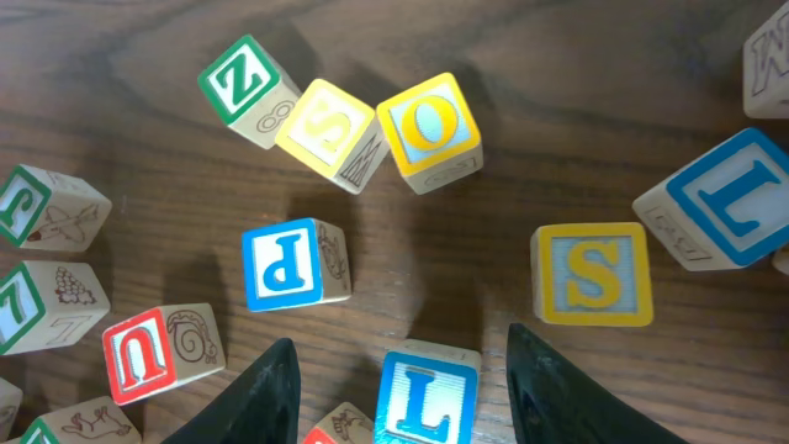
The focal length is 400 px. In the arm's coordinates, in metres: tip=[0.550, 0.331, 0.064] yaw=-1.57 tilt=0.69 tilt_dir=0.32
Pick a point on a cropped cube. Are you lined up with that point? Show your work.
Cropped cube: pixel (589, 260)
Going straight down, the gripper lands at: (416, 353)
Gap right in the picture ≈ 0.053 m
Gap up in the picture ≈ 0.028 m
Picture right, in the arm's axes = (cos(yaw), sin(yaw)) = (cos(-1.57), sin(-1.57)) = (0.001, -1.000)
Picture up, in the arm's axes = (-sin(yaw), cos(yaw)) = (1.000, 0.001)
Move = gap right · picture right + gap up · picture up = 0.053 · (0.001, -1.000) + 0.028 · (1.000, 0.001) = (0.028, -0.053) m
Goal = tip + move = (0.550, 0.331) + (0.028, -0.053) = (0.578, 0.278) m
Distance to move = √(0.028² + (-0.053)²) = 0.060 m
Lined up (within 0.02 m)? 0.060 ≥ 0.02, so no
